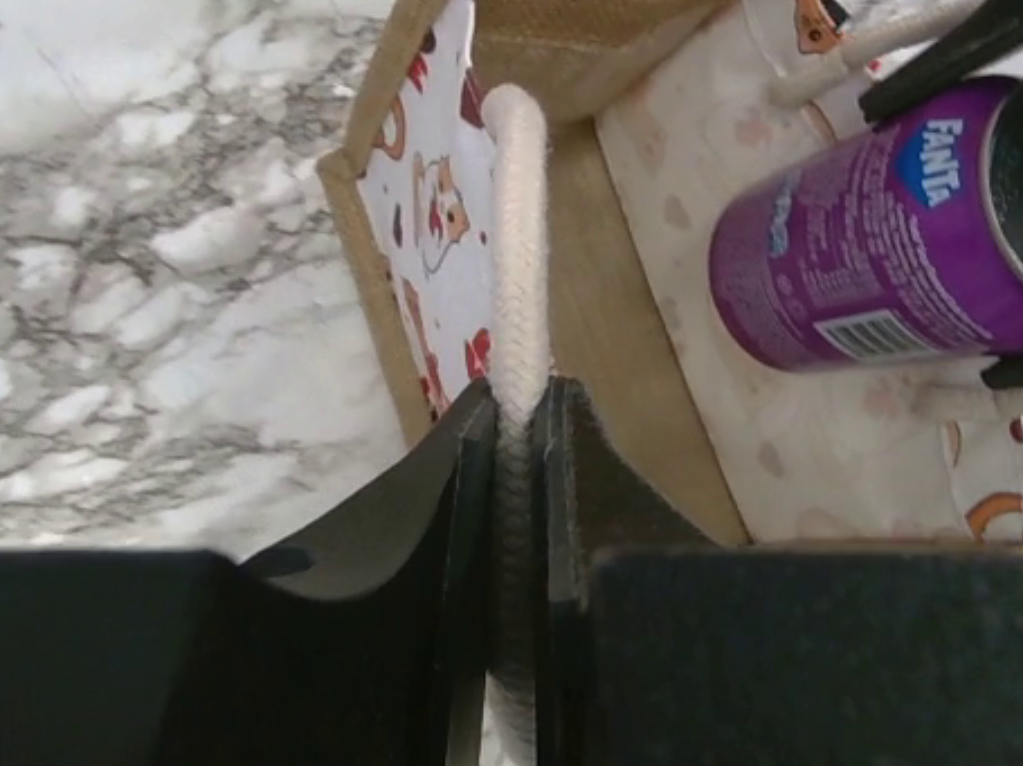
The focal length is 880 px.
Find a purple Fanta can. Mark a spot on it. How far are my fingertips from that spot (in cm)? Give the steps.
Where the fingertips would meet: pixel (523, 397), depth ≈ 14.9 cm
Purple Fanta can: pixel (999, 219), depth ≈ 17.9 cm
Forward = object depth - fingertip depth = 17.9 - 14.9 = 3.0 cm
Right of the fingertips ≈ 9.6 cm
Down from the fingertips ≈ -3.3 cm
Straight-line distance = √(forward² + right² + down²) = √(3.0² + 9.6² + (-3.3)²) = 10.6 cm
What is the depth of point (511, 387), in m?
0.131
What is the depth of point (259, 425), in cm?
32.0
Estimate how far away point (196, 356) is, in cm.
31.7
